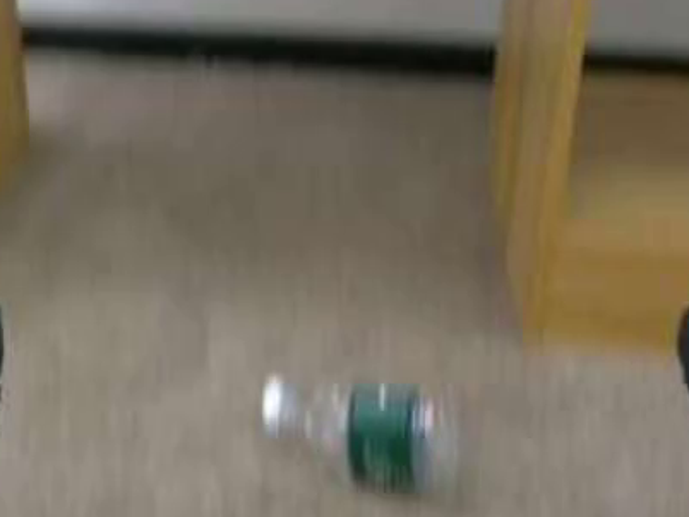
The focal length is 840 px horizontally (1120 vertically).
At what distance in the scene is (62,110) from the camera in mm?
1183

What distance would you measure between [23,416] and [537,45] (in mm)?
547

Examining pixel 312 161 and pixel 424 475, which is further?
pixel 312 161

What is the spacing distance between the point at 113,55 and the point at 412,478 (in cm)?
92.1

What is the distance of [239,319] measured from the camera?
80.6cm

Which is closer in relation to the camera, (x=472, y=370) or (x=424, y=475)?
(x=424, y=475)

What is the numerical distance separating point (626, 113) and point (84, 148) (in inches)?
26.68

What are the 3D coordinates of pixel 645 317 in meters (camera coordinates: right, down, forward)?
(0.275, 0.043, 0.784)

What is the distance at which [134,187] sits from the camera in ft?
3.31

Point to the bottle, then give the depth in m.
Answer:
[359,428], 0.622 m

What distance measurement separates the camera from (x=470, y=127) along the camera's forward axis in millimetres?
1183

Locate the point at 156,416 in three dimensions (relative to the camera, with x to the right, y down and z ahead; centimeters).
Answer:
(-16.2, 10.2, 69.0)

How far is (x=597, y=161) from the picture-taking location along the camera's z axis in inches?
34.94

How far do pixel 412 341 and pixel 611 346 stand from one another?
18.7 centimetres

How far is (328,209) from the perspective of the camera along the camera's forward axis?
0.98 m

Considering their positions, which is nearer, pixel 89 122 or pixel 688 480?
pixel 688 480

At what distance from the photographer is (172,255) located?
2.914ft

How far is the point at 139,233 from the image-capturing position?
3.029 ft
